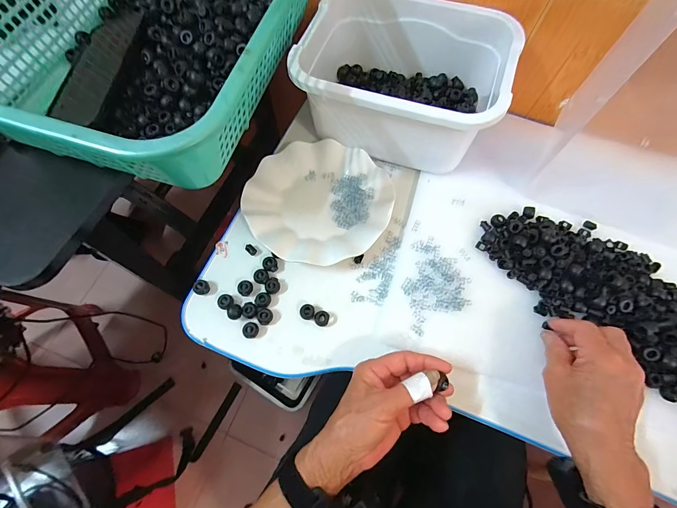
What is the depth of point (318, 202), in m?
0.414
